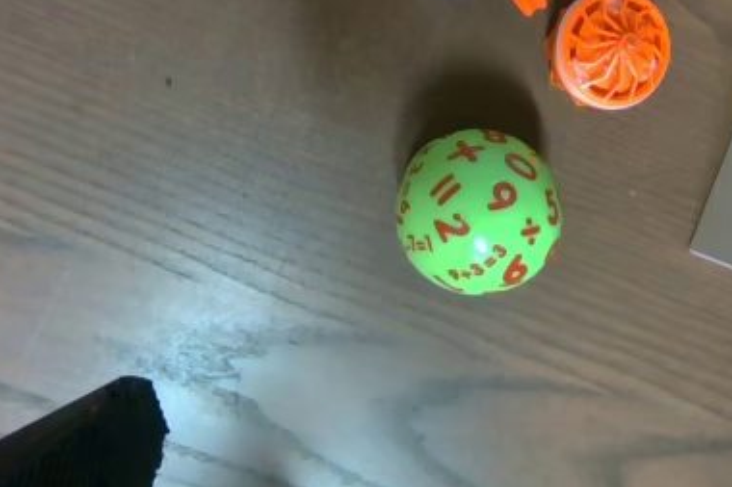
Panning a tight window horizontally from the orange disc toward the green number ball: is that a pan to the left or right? left
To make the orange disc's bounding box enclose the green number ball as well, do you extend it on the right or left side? left
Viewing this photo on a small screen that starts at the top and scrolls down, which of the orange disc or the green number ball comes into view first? the orange disc
